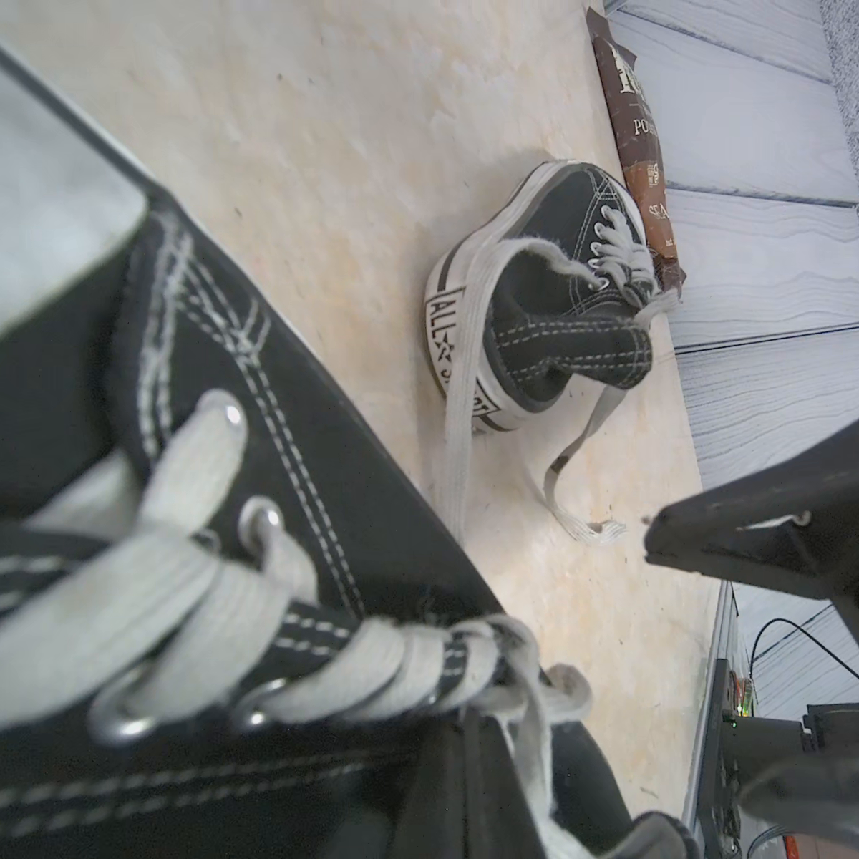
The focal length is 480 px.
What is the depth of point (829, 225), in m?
0.555
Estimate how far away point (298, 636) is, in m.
0.067
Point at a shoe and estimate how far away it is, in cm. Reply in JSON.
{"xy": [547, 281], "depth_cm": 17.2}
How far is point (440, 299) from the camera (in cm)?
15.4
